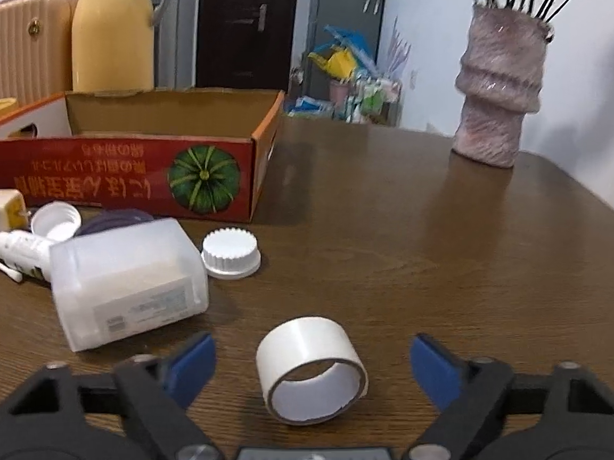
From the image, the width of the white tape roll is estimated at 0.04 m.
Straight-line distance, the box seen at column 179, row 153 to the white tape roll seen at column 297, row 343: 0.19 m.
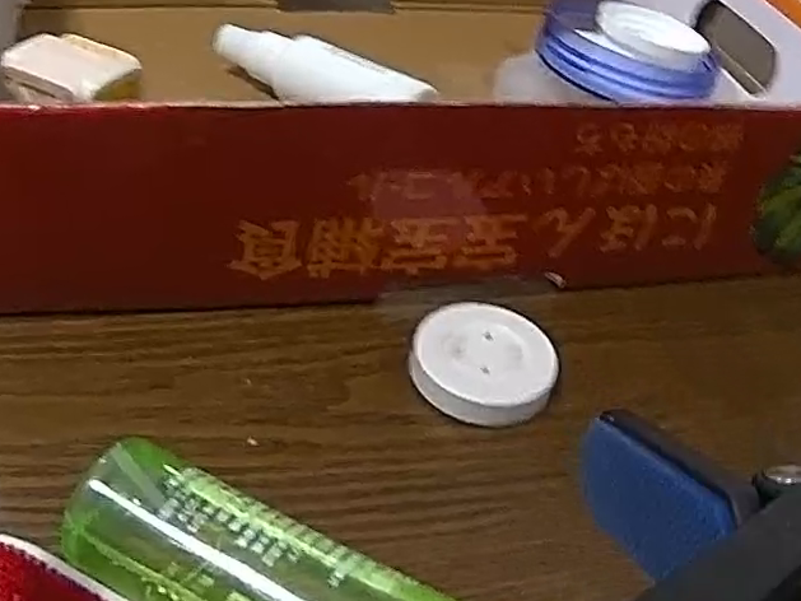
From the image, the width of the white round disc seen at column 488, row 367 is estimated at 0.04 m.
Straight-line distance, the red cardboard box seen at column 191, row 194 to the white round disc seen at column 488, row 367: 0.09 m.
